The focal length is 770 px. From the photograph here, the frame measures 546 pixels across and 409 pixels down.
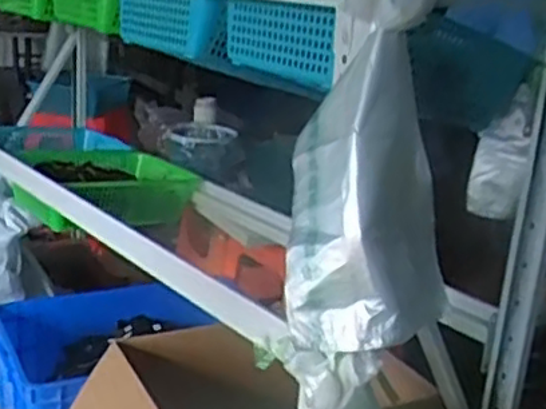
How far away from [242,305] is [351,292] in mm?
272

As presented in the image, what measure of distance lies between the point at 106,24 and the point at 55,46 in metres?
1.011

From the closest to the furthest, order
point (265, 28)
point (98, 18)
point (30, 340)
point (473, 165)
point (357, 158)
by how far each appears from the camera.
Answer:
1. point (357, 158)
2. point (265, 28)
3. point (473, 165)
4. point (98, 18)
5. point (30, 340)

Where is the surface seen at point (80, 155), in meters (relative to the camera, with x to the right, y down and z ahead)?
(-0.533, -0.136, 2.121)

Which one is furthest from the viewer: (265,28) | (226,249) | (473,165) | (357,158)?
(226,249)

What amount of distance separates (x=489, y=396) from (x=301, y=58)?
0.612 m

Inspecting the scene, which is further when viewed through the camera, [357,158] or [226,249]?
[226,249]

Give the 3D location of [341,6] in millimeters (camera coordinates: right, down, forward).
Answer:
(70, -203, 788)

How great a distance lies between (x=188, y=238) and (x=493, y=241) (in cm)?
141.1

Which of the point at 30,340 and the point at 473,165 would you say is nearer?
the point at 473,165

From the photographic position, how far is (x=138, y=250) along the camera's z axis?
3.821ft

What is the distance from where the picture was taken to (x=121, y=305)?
170.9cm

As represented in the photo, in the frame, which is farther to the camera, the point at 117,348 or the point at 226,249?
the point at 226,249

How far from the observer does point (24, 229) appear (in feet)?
5.744

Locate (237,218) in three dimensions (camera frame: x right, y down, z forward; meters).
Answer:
(-0.076, 0.030, 1.641)

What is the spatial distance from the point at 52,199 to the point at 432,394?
75.4 centimetres

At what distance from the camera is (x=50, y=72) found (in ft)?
7.439

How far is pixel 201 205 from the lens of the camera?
178.2cm

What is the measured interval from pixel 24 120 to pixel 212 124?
27.50 inches

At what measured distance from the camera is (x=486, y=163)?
116.4 cm

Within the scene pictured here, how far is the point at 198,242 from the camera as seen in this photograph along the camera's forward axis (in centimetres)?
240.7

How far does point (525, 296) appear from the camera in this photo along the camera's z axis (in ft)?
3.810

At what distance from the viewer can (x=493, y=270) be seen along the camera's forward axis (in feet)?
3.875
